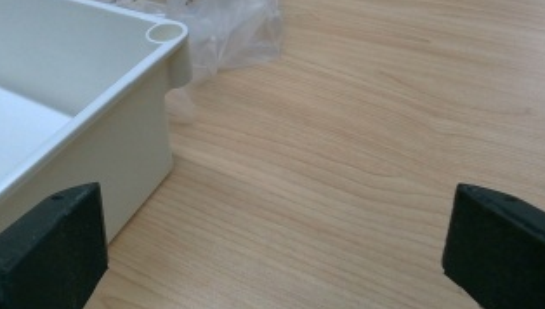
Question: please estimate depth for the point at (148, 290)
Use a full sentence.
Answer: The z-distance from the camera to the point at (148, 290) is 16.6 cm.

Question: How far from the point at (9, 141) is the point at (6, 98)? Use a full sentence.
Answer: Taking depth into account, the point at (6, 98) and the point at (9, 141) are 4.9 cm apart.

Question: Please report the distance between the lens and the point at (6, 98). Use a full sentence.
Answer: The point at (6, 98) lies at roughly 25.6 cm from the camera.

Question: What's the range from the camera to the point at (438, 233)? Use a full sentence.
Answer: The point at (438, 233) has a depth from the camera of 19.3 cm.

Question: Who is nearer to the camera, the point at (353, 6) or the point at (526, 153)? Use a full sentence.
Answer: Looking at the point at (353, 6) and the point at (526, 153), what sits nearer the lens is the point at (526, 153).

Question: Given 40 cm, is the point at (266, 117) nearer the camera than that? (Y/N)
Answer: Y

